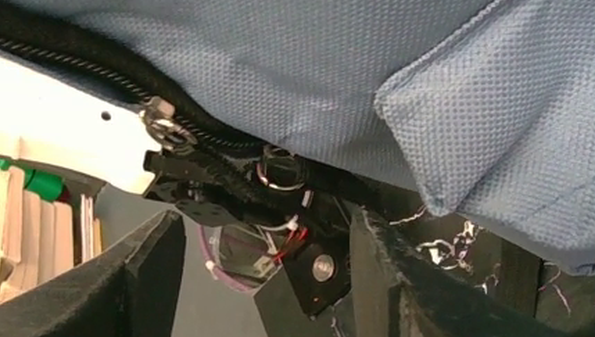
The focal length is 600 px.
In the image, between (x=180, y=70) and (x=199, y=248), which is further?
(x=199, y=248)

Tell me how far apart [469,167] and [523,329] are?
0.044 meters

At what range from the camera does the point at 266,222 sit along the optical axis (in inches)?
18.03

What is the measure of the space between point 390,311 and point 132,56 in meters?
0.068

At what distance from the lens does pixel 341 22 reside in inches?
3.87

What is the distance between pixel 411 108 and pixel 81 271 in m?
0.065

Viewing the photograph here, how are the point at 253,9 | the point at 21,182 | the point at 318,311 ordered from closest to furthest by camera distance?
the point at 253,9 < the point at 318,311 < the point at 21,182

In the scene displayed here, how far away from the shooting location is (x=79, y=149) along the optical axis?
0.373 m

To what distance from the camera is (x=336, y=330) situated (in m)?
0.431

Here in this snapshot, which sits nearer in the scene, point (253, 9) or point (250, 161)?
point (253, 9)

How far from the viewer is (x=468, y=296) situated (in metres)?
0.091

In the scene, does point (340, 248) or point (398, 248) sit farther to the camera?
point (340, 248)

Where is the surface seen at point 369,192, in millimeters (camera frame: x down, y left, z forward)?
(17, -54, 448)

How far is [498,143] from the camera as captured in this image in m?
0.112

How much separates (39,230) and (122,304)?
0.615m

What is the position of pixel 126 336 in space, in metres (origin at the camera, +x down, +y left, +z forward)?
(0.027, 0.027, 0.097)

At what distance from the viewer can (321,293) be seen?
1.468 ft

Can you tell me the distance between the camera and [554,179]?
0.118 meters

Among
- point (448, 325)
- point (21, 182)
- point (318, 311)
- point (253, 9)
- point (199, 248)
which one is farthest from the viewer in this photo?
point (21, 182)

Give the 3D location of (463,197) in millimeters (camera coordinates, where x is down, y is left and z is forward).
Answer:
(6, -34, 122)

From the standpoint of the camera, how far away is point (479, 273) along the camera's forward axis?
36.9 centimetres

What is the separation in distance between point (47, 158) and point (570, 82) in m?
0.337

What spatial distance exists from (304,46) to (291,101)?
0.058 ft
